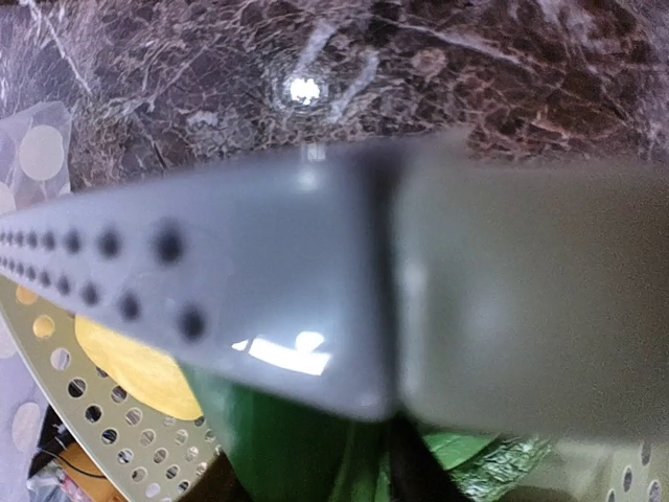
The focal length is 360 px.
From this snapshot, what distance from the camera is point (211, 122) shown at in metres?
0.116

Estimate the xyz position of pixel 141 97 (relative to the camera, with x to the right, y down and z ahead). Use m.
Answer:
(-0.077, -0.065, 0.128)

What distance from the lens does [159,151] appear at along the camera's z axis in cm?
13.5

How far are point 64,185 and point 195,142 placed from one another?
0.129 meters

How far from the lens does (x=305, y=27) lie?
0.087m

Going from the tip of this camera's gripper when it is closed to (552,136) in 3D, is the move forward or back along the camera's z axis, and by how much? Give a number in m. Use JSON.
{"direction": "back", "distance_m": 0.023}

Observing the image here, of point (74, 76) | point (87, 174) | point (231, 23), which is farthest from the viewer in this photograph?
point (87, 174)

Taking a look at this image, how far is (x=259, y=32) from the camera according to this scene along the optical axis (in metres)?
0.094

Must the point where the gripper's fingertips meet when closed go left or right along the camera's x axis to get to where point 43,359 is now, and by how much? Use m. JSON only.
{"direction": "left", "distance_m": 0.104}

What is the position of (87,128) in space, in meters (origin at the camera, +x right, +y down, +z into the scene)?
(-0.128, -0.066, 0.156)

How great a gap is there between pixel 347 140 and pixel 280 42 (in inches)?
1.43

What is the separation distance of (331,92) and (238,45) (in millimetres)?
37

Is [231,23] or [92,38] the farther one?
[92,38]

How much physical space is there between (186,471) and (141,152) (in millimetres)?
153

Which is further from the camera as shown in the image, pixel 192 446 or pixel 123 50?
pixel 192 446

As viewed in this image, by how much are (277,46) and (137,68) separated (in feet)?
0.237

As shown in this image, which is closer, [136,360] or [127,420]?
[136,360]

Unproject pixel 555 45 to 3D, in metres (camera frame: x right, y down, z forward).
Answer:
(0.053, -0.048, 0.061)

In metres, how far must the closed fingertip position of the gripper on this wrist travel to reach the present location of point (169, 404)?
0.047

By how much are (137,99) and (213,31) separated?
53 mm

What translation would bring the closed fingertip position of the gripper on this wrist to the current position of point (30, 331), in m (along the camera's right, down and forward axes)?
(-0.106, -0.024, 0.003)

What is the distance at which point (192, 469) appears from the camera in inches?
5.86

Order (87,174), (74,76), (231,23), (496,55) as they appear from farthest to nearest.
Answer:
(87,174)
(74,76)
(231,23)
(496,55)

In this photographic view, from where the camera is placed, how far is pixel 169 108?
123 millimetres

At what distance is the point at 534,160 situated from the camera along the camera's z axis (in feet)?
0.247

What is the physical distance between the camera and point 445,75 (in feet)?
0.254

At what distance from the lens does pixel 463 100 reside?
0.078m
